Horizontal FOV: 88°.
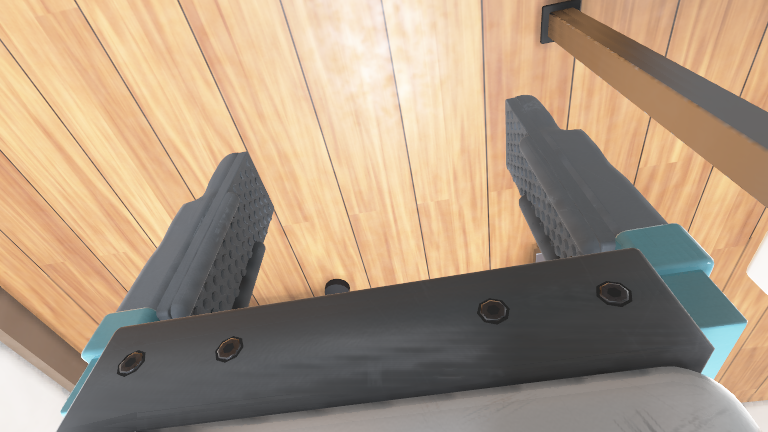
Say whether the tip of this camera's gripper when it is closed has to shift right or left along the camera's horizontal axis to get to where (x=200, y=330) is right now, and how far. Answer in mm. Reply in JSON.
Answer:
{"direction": "left", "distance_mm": 31}

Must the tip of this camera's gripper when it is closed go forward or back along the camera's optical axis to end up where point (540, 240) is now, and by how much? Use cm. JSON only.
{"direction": "back", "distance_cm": 3.6}

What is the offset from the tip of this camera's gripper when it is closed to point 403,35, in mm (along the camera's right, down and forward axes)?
(51, -439, 861)

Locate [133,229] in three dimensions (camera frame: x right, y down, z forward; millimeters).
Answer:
(-880, 47, 1393)

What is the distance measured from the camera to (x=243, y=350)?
65mm

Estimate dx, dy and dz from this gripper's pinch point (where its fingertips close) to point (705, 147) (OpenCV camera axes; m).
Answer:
(0.428, -0.069, 0.374)

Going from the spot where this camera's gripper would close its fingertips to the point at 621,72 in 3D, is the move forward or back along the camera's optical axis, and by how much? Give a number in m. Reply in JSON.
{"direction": "forward", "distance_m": 0.545}

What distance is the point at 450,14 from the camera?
98.5 cm

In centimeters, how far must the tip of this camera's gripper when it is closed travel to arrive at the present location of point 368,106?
102.1

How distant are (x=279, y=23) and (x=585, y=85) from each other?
2.749 feet

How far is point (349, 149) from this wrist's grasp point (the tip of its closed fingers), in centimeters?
108.3

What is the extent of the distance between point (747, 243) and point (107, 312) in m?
2.562

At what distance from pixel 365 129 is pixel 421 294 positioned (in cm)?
114.1

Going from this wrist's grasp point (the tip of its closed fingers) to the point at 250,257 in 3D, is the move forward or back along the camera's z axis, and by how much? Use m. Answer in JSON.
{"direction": "back", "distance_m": 0.018}

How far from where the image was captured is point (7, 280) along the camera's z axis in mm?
1539

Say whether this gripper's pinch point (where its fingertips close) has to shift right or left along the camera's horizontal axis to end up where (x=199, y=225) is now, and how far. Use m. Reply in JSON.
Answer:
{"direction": "left", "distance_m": 0.052}

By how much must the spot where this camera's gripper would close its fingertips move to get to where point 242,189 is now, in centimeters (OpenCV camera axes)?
(-4.7, 1.3, -1.5)

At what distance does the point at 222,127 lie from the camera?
3.807 feet

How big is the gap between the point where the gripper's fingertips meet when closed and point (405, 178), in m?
1.139

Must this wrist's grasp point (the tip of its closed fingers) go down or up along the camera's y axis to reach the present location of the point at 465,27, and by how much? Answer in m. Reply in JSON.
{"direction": "up", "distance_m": 0.455}
